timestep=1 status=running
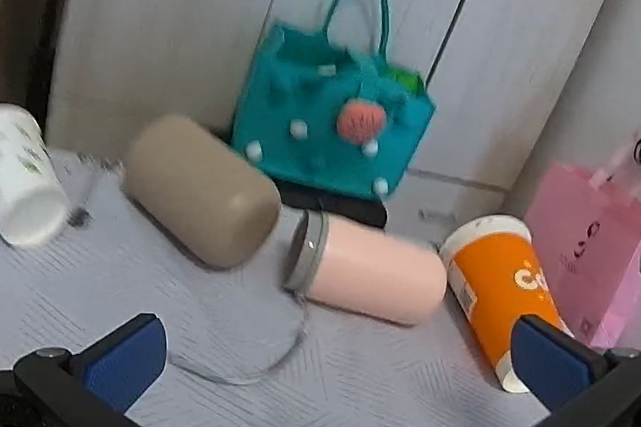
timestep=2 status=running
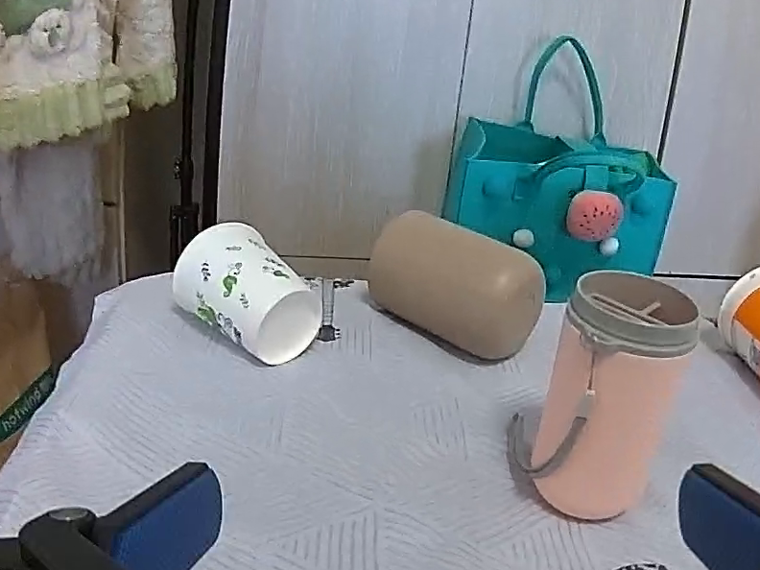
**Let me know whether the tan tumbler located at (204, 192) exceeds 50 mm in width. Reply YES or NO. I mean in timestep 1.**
YES

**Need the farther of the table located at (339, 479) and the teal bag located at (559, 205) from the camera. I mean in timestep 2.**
teal bag

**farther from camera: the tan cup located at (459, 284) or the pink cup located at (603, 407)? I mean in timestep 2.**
tan cup

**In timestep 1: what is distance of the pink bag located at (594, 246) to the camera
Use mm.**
909

